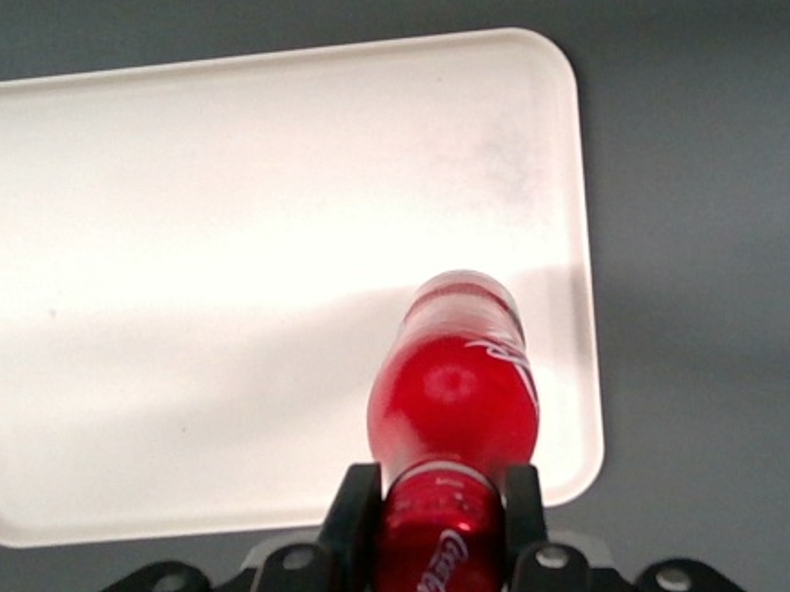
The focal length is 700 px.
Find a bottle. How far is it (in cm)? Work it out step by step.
Location: (454, 394)
Edge pixels: (373, 452), (531, 452)
Size in the image = 531 - 373 = 158 px
True size ≈ 4.2 cm
Distance = focal length · true size / size in the image = 700 · 4.2 / 158 = 18.6 cm
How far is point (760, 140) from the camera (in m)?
0.383
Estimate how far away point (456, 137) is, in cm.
38.2
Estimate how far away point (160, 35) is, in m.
0.375
